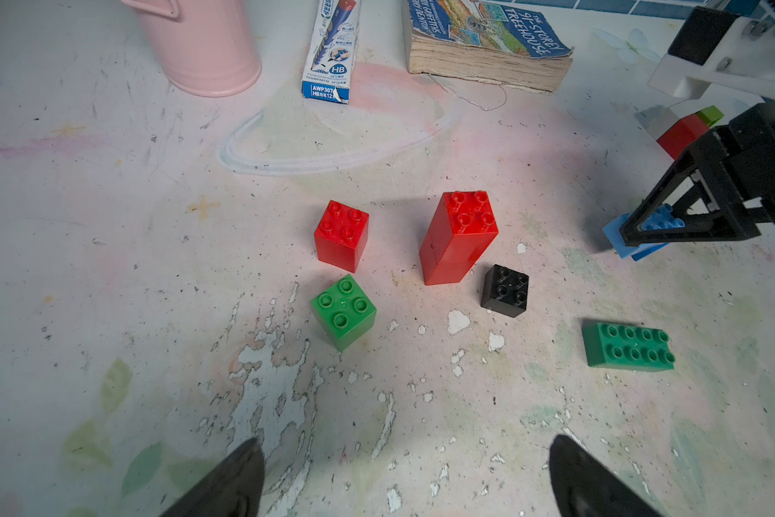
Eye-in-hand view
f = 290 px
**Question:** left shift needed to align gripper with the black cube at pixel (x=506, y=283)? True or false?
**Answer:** False

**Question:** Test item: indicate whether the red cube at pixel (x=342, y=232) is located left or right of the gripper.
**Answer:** Left, no doubt.

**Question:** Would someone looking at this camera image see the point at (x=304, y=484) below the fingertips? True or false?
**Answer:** True.

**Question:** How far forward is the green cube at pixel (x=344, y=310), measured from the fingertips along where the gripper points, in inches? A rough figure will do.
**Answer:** 4 inches or so.

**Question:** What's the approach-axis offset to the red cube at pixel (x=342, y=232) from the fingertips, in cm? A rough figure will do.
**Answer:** Roughly 14 centimeters.

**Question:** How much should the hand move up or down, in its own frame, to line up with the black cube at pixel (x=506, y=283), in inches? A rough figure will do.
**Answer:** Move the gripper 1 inch down.

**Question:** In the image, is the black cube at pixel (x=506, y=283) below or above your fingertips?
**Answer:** In the image, the black cube at pixel (x=506, y=283) is above the fingertips.

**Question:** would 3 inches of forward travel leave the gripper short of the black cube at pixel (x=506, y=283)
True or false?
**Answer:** True

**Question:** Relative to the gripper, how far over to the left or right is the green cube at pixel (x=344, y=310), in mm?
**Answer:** Maybe 41 millimeters left.

